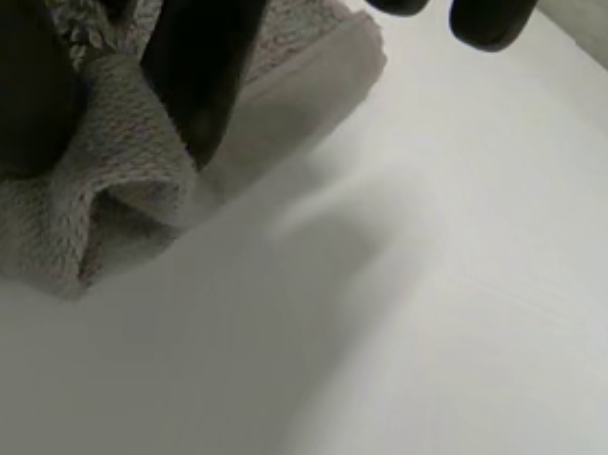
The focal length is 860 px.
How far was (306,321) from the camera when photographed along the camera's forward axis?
276mm

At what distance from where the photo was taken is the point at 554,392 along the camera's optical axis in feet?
1.06

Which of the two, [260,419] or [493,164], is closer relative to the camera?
[260,419]

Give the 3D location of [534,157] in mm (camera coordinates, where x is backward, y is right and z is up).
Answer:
(-413, 103, 32)

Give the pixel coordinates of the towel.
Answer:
[323, 46]

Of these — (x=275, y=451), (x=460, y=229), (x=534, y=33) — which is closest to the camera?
(x=275, y=451)

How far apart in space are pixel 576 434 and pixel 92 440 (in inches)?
7.10

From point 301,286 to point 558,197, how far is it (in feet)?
0.55

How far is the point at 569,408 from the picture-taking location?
32.3 cm

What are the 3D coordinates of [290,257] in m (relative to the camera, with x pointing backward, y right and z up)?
(-0.288, -0.005, -0.010)

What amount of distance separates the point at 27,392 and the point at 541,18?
437mm

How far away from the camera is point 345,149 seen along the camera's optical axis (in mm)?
338

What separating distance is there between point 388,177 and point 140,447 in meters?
0.16

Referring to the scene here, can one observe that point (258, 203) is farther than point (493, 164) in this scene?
No

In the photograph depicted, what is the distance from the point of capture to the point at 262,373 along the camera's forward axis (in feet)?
0.83

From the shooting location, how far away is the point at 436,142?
375mm

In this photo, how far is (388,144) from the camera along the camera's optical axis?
35.5 cm

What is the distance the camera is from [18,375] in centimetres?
20.9
